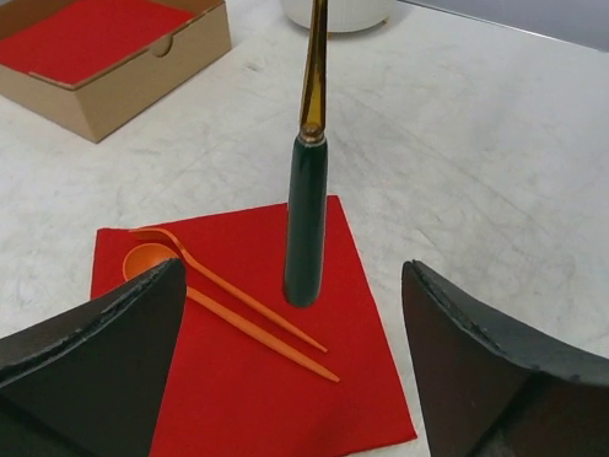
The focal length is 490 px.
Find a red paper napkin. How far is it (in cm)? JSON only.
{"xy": [246, 414], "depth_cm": 29.3}
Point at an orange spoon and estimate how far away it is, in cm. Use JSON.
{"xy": [134, 258], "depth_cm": 35.3}
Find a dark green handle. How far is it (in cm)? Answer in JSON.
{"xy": [308, 159], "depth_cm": 15.5}
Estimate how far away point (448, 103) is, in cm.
49.6
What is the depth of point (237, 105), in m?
0.501
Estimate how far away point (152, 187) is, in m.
0.424
